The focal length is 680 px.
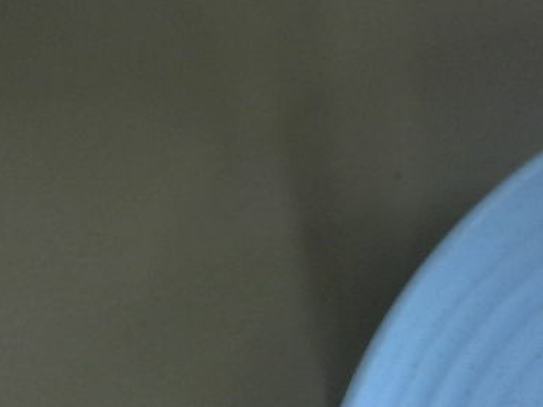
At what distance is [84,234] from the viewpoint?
17.5 centimetres

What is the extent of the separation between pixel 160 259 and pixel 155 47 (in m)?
0.05

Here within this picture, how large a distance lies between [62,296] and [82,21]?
0.232ft

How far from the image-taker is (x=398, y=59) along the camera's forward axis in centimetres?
17.3

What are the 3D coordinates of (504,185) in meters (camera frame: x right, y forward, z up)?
(0.055, 0.161, 0.004)

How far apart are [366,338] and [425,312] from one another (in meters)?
0.02

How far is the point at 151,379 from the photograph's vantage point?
175 mm

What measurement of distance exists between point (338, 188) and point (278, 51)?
38 mm

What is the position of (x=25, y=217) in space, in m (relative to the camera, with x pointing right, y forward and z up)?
(-0.063, 0.175, -0.004)

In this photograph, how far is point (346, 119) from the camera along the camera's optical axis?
0.17 metres

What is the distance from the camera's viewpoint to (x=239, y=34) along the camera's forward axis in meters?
0.17

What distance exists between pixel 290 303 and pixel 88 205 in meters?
0.06

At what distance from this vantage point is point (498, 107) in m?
0.17

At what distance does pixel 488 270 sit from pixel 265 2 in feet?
0.28

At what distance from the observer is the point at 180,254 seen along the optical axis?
0.17 m

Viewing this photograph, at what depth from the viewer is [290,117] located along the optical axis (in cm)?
17.3

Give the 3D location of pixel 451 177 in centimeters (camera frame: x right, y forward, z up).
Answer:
(4.6, 17.4, 0.6)

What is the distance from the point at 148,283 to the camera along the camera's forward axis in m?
0.17
